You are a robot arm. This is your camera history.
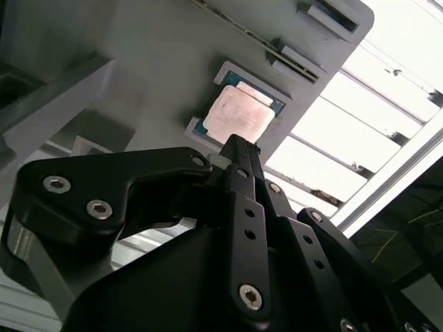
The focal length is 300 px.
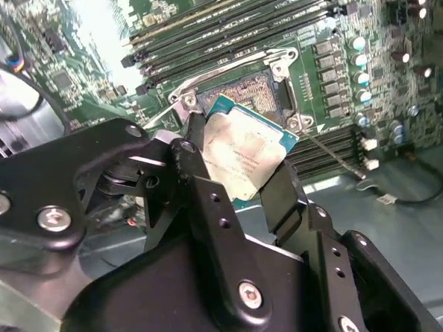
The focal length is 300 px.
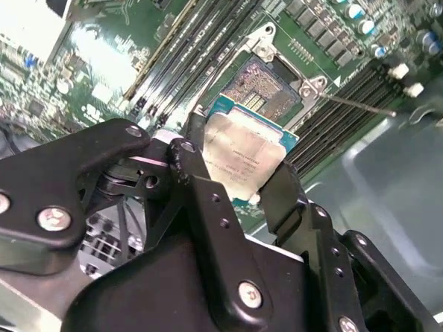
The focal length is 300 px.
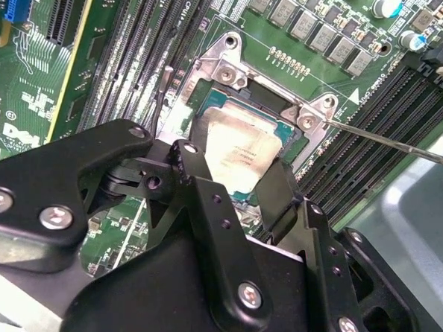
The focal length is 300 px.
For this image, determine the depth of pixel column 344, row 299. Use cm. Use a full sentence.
Along the camera's viewing axis, pixel column 344, row 299 is 7.9 centimetres out.
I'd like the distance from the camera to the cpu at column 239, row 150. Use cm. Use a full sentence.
In camera coordinates, the cpu at column 239, row 150 has a depth of 15.2 centimetres.
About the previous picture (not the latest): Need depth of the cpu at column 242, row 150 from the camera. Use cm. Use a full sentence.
In camera coordinates, the cpu at column 242, row 150 has a depth of 14.7 centimetres.
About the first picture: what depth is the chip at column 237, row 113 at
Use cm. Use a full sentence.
The camera sees the chip at column 237, row 113 at a depth of 21.5 centimetres.
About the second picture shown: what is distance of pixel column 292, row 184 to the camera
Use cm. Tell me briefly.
The depth of pixel column 292, row 184 is 13.8 centimetres.
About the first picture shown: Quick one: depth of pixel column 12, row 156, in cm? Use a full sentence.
From the lens, pixel column 12, row 156 is about 10.6 centimetres away.
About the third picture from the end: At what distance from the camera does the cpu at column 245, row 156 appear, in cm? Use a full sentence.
The camera sees the cpu at column 245, row 156 at a depth of 14.9 centimetres.
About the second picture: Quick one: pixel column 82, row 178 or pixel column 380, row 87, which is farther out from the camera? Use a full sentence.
As for pixel column 380, row 87 and pixel column 82, row 178, the farther away is pixel column 380, row 87.
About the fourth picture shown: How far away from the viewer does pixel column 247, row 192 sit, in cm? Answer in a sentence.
The camera's distance to pixel column 247, row 192 comes out to 16.9 centimetres.
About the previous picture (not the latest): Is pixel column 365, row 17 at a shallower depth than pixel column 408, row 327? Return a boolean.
False
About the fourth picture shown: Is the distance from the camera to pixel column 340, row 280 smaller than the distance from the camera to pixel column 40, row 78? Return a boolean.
True
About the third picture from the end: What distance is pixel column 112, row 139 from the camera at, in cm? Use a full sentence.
The photo places pixel column 112, row 139 at a depth of 9.8 centimetres.
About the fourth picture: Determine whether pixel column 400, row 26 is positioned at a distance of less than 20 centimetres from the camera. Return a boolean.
True
